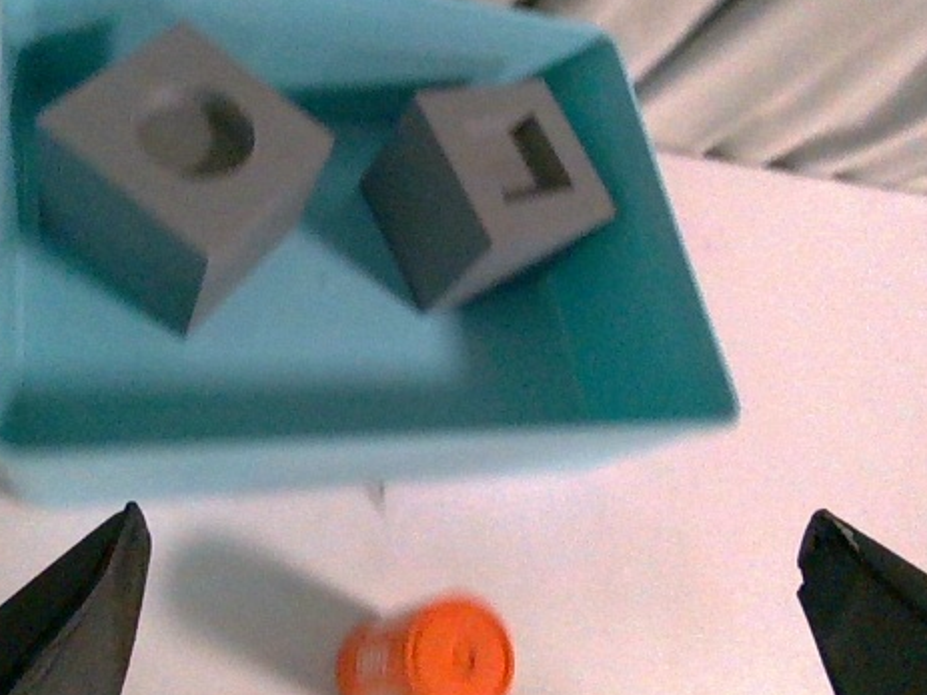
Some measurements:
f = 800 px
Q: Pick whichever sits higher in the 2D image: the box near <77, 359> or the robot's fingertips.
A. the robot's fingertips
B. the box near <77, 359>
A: B.
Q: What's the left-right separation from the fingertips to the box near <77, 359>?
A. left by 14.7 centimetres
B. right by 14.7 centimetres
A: A.
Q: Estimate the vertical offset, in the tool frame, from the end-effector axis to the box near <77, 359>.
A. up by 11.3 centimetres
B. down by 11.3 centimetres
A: B.
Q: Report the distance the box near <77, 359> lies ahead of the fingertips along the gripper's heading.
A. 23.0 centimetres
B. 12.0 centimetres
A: A.
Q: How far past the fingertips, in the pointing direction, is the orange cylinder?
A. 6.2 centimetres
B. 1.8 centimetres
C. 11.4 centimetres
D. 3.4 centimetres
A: C.
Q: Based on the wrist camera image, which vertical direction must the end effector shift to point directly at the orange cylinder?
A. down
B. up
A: A.
